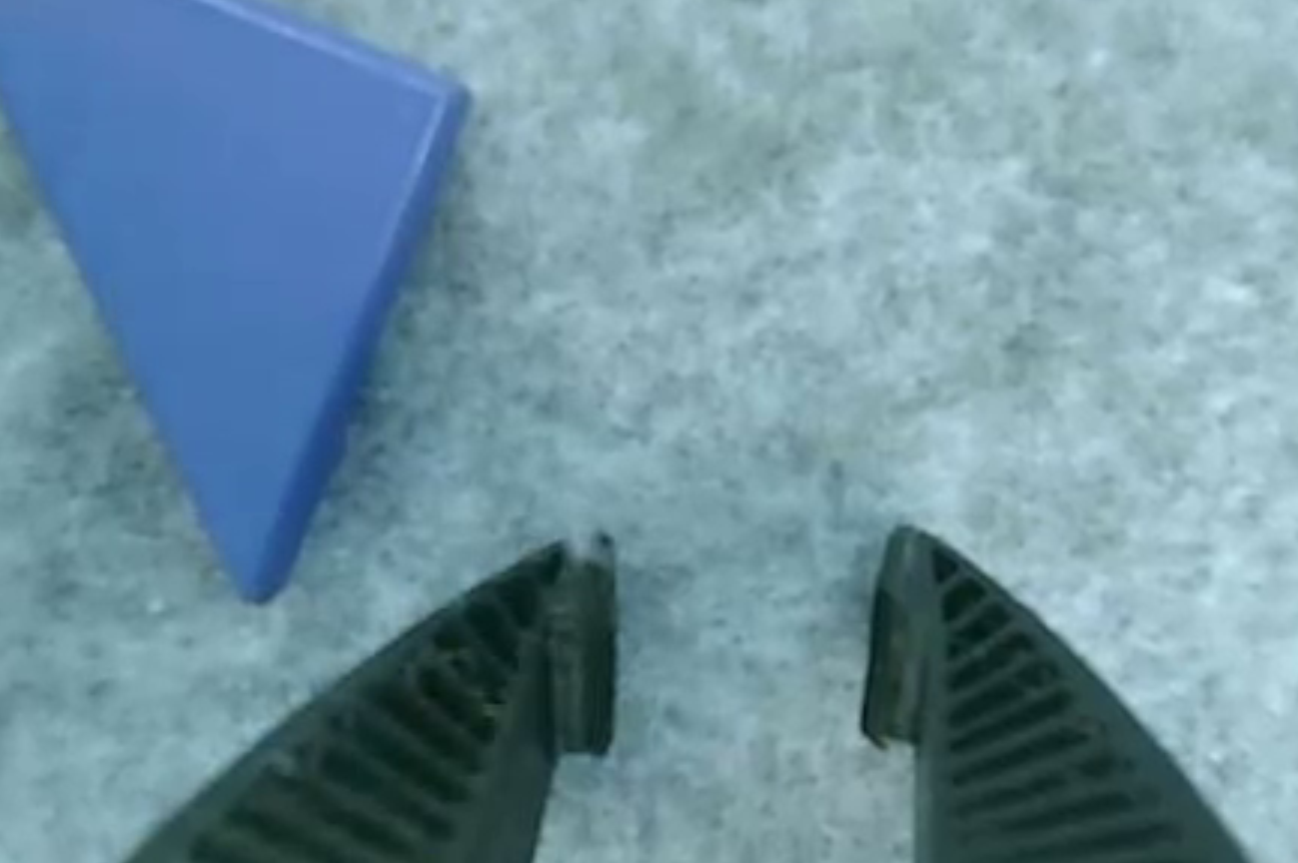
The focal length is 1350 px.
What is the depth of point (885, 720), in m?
0.109
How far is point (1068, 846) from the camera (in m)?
0.086
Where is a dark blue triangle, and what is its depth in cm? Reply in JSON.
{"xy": [238, 163], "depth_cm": 10.6}
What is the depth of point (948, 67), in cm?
11.5
